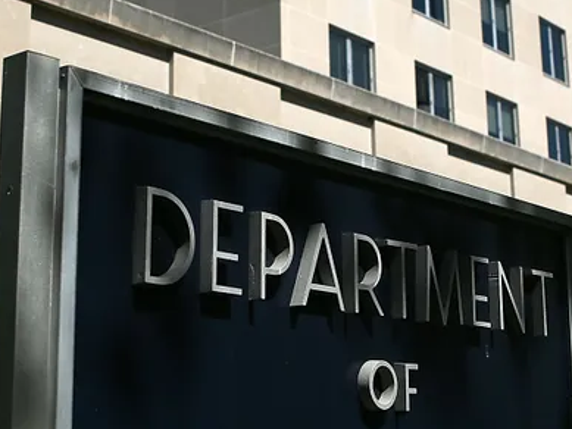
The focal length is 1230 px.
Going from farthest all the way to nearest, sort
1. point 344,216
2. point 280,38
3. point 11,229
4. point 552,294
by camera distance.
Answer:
1. point 280,38
2. point 552,294
3. point 344,216
4. point 11,229

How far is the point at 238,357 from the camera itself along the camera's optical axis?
3.96 metres

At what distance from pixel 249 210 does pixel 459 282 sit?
51.4 inches

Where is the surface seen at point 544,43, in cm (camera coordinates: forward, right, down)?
(3727, 789, -523)

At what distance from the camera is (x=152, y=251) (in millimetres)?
3711

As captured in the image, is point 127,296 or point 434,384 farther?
point 434,384

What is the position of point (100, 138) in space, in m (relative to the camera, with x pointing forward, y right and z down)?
(3.68, -0.56, -0.23)

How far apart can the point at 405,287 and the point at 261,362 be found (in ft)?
2.84

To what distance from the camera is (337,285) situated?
172 inches

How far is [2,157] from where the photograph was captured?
353 cm

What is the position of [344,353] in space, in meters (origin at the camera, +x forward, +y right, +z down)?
(4.39, 0.21, 0.49)

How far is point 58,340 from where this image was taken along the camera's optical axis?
11.3 ft

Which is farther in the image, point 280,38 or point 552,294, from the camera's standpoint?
point 280,38

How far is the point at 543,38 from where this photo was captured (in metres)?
37.2

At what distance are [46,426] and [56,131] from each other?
827mm

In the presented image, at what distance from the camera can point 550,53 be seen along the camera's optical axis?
123ft

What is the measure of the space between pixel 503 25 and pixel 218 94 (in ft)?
66.5

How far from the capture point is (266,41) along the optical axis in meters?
26.6

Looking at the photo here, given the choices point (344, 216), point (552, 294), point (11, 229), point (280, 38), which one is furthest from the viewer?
point (280, 38)

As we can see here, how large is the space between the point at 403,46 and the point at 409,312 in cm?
2619

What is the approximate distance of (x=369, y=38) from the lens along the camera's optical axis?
95.8 ft

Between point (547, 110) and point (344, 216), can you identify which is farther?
point (547, 110)

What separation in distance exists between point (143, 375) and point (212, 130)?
31.8 inches
